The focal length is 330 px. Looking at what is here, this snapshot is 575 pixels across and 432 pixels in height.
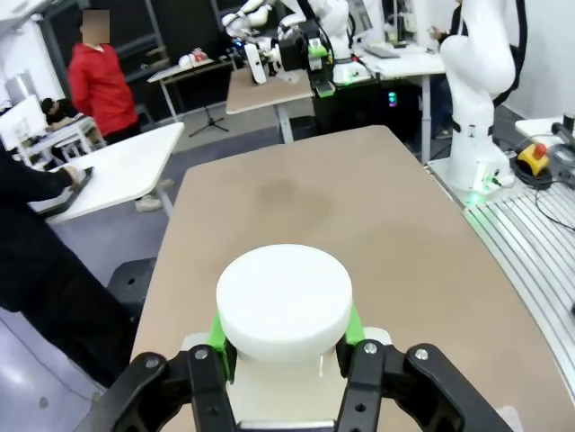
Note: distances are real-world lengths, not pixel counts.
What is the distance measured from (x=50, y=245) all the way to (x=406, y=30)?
4.53 m

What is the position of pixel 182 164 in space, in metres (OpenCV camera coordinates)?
(-0.995, -0.551, 3.001)

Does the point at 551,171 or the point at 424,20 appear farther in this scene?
the point at 424,20

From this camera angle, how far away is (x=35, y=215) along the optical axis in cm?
79.5

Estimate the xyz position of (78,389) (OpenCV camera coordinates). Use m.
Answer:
(-1.093, 0.882, 1.304)

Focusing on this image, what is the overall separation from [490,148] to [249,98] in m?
1.36

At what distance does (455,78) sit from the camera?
665mm

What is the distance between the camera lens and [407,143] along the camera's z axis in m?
2.24

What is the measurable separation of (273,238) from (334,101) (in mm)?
1524

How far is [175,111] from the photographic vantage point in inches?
164.71

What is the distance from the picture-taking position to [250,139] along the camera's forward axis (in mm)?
3094

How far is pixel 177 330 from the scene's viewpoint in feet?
1.51

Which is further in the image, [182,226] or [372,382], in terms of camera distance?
[182,226]

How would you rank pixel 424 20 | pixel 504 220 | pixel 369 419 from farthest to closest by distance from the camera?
pixel 424 20 > pixel 504 220 > pixel 369 419

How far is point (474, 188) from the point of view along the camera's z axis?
75.5 cm

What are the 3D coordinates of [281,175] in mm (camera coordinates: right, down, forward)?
(-11, -108, 771)

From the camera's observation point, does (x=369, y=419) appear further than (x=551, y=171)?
No

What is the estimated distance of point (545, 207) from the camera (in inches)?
26.45

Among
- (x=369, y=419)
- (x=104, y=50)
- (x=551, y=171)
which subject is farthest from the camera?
(x=104, y=50)

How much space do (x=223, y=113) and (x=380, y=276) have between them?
3778 millimetres

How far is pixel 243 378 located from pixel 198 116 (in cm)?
439.4

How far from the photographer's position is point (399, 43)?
7.527 ft

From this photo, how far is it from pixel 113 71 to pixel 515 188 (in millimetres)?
2428
